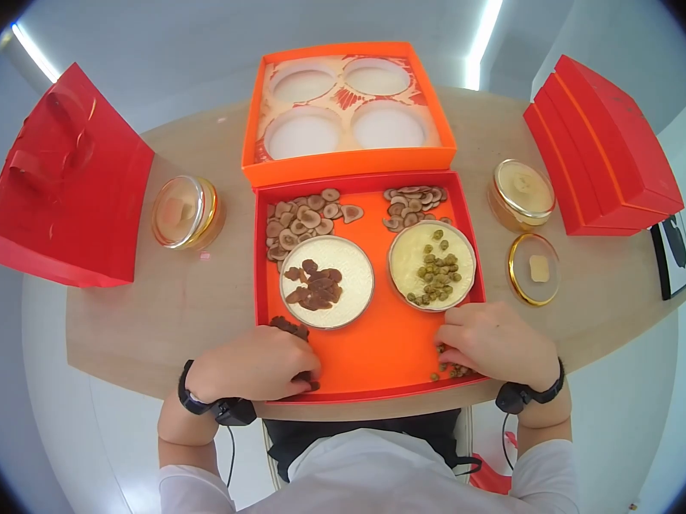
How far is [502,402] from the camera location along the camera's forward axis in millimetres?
237

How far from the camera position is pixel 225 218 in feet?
1.293

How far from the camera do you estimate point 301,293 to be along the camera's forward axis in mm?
321

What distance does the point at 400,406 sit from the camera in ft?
1.005

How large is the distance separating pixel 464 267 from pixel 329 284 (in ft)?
0.577

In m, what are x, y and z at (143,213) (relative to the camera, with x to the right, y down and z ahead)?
(-0.400, -0.088, 0.416)

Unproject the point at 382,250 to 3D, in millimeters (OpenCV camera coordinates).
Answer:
(55, -9, 368)

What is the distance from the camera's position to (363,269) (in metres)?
0.324

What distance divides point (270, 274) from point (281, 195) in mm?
115

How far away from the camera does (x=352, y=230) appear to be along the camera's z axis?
37.3 cm

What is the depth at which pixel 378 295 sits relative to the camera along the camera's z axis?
360mm

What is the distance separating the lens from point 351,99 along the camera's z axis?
14.53 inches

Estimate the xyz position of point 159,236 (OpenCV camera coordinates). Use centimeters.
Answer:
(-29.4, -3.3, 35.1)

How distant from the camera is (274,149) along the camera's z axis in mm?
378

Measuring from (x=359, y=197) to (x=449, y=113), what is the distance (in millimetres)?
263

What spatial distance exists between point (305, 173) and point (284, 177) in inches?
1.20

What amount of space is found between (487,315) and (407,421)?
0.316m
